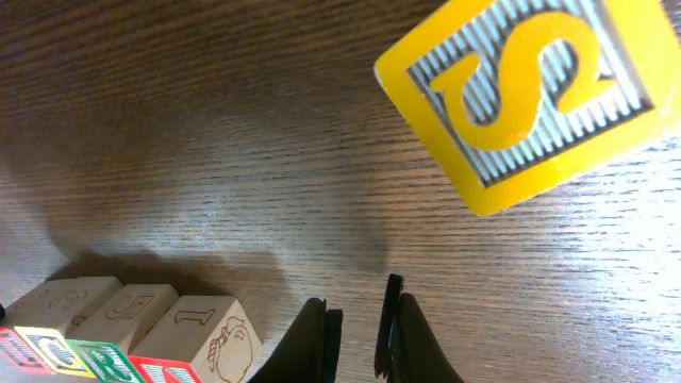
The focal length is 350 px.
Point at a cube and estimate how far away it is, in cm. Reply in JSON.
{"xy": [199, 347], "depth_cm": 11.8}
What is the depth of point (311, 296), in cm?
12.5
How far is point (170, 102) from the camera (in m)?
0.101
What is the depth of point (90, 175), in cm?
12.7
